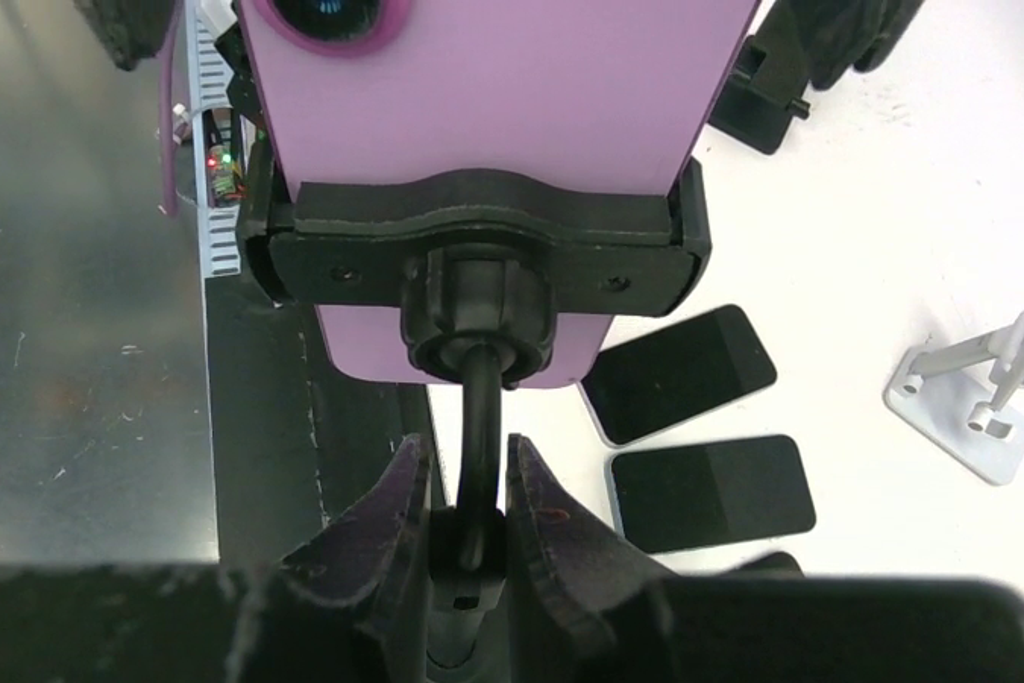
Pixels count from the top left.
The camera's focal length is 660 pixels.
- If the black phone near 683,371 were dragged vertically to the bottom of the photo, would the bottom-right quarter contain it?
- Yes.
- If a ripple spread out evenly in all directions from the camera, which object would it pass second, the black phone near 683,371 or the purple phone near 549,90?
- The black phone.
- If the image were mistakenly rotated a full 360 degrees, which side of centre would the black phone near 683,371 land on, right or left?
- Right.
